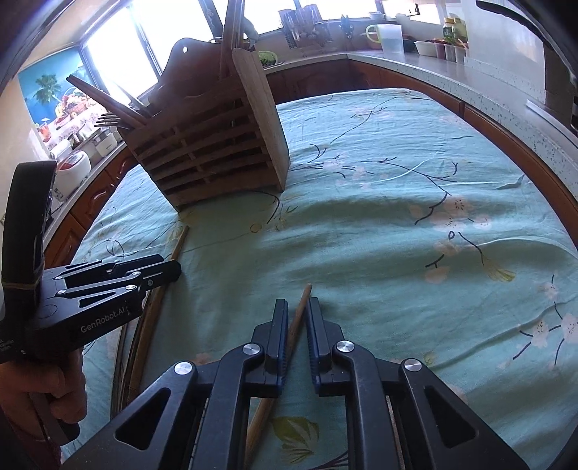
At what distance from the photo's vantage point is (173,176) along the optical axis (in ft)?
0.628

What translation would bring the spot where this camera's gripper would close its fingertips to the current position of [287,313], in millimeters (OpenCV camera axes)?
(-4, -2, -18)

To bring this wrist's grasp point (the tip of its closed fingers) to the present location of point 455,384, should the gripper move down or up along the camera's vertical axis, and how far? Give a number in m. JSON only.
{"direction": "down", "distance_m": 0.029}

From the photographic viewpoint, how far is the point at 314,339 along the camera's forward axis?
0.274 feet

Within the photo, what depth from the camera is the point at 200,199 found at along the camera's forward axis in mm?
215

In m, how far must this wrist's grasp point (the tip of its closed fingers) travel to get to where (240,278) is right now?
0.044

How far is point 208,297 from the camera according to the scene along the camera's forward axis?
0.144 meters

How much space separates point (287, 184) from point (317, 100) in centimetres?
26.7

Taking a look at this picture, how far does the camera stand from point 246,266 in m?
0.151

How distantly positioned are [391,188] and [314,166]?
81mm

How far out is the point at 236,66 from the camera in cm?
11.1

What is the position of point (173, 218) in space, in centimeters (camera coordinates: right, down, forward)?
(-13.5, -3.2, 22.4)

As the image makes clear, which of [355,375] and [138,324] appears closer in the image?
[355,375]

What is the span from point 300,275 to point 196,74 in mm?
165

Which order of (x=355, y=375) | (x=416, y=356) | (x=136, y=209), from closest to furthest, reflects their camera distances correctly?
(x=355, y=375)
(x=416, y=356)
(x=136, y=209)

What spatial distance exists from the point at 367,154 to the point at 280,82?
3.424ft

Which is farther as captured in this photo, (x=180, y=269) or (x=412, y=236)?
(x=180, y=269)

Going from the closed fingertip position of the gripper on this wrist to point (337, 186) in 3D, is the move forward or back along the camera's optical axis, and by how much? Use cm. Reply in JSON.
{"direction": "forward", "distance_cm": 4.8}

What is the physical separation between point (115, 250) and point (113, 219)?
0.114 meters

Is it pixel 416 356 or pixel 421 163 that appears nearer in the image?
pixel 416 356

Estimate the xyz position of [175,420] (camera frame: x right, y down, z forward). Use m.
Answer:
(-0.031, 0.046, 0.039)

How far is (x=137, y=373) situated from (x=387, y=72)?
2.553 ft

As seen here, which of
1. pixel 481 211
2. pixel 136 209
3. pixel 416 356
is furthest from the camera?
pixel 136 209

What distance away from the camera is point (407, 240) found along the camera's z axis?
126 mm

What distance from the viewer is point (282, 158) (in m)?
0.199

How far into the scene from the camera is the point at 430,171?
160mm

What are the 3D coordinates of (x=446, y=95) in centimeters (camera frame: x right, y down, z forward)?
(26.5, -26.3, 24.9)
